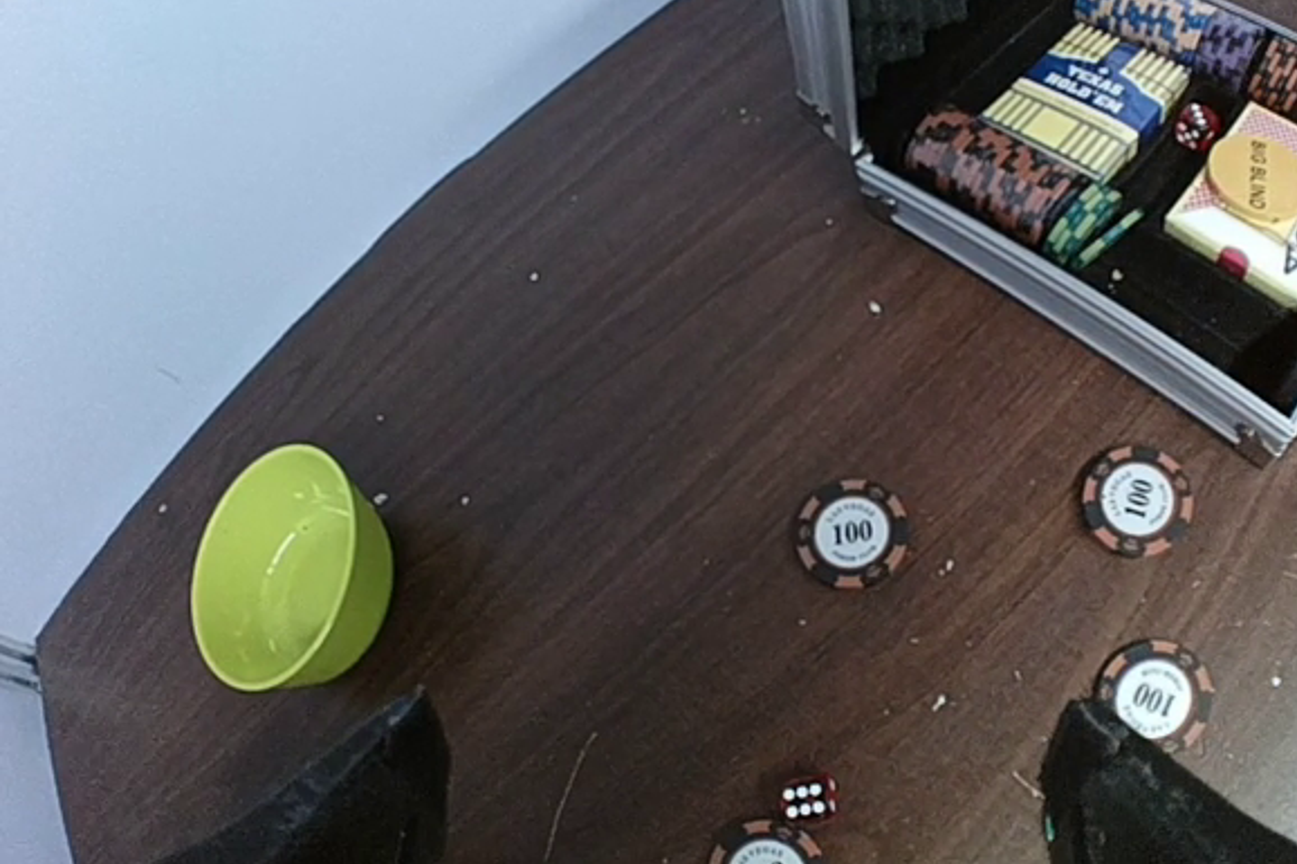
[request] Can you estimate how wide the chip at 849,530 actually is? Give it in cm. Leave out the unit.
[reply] 4.1
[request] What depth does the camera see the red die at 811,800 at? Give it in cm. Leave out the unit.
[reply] 21.1
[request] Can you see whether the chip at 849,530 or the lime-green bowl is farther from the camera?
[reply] lime-green bowl
